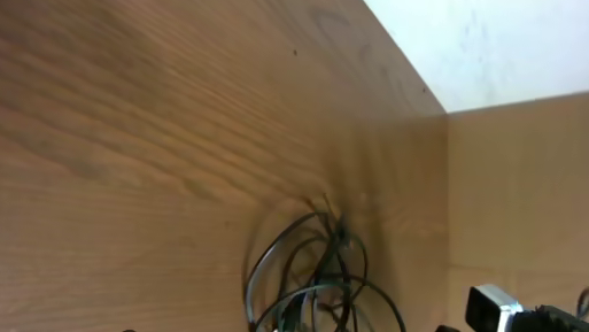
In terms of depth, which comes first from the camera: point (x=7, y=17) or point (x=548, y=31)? point (x=7, y=17)
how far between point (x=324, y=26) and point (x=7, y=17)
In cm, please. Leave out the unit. 35.4
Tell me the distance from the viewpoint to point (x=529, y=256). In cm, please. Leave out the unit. 73.3
